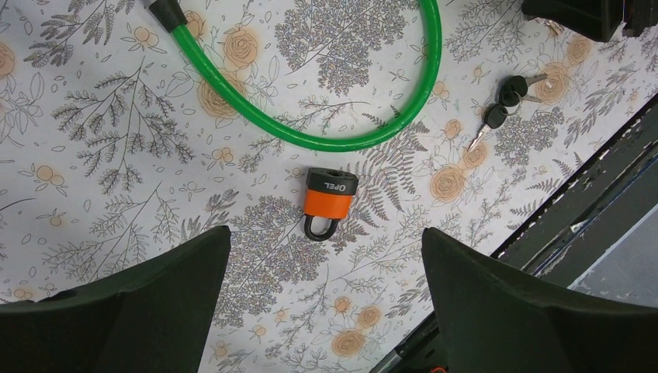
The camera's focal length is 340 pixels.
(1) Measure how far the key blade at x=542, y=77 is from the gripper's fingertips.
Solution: About 12.2 in straight-line.
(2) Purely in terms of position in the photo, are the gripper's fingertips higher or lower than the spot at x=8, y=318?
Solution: The gripper's fingertips are higher in the photo.
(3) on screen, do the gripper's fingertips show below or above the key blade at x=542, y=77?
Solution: In the photo, the gripper's fingertips are below the key blade at x=542, y=77.
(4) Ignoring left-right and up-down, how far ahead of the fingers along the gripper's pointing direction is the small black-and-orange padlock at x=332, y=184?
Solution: Estimated 4.5 in.
